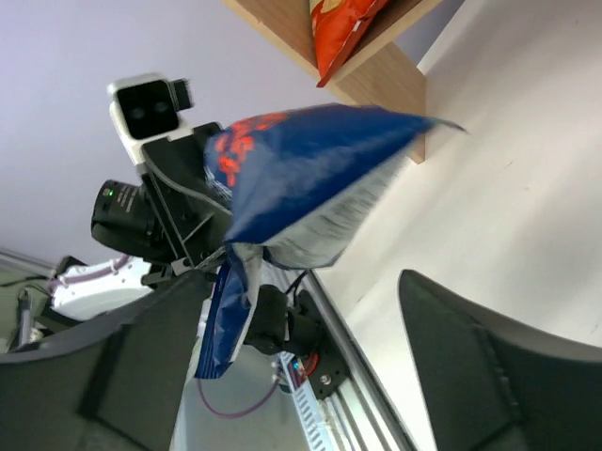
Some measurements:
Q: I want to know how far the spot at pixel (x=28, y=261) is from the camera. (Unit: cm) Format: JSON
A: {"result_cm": 72.5}
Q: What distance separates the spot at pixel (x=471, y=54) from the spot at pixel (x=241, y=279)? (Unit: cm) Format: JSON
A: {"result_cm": 61.6}
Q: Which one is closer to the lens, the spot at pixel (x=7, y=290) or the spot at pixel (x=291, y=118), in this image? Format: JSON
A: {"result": "spot at pixel (x=291, y=118)"}
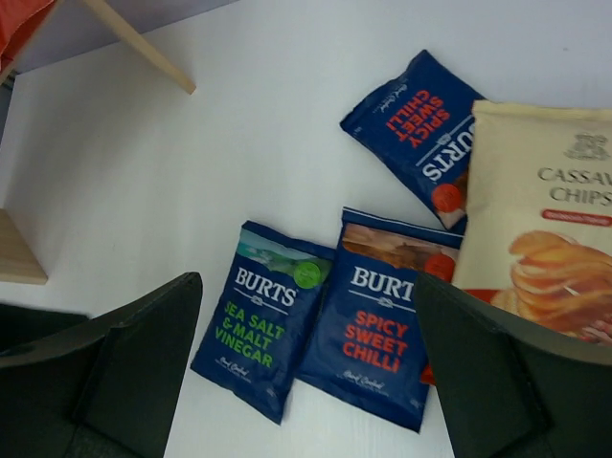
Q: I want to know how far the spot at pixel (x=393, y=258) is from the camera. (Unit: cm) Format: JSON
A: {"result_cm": 38.5}
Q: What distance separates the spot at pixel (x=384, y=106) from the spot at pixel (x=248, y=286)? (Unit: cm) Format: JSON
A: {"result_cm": 25.9}
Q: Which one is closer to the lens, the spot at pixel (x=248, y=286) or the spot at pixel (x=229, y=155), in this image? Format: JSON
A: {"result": "spot at pixel (x=248, y=286)"}
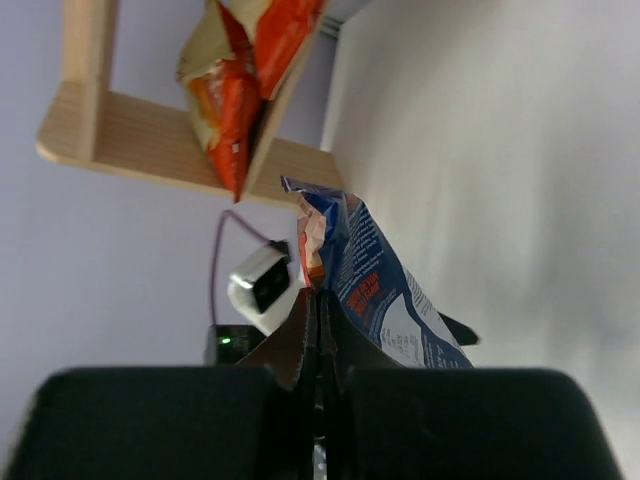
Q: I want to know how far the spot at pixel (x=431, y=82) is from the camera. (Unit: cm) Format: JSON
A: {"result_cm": 56.6}
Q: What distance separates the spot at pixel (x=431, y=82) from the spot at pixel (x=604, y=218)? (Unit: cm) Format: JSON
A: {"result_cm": 32.5}
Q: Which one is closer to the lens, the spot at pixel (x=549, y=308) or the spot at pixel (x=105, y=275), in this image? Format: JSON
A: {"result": "spot at pixel (x=549, y=308)"}
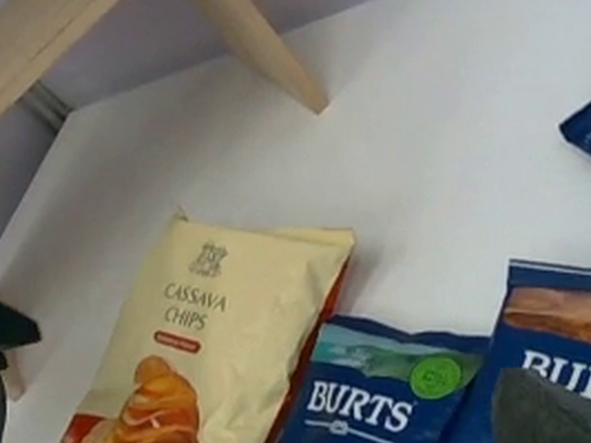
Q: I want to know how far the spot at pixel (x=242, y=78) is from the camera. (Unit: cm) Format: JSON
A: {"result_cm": 92.6}
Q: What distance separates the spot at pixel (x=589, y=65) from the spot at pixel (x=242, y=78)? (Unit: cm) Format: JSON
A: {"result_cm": 39.9}
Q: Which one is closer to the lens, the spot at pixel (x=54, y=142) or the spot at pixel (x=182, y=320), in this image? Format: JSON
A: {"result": "spot at pixel (x=182, y=320)"}
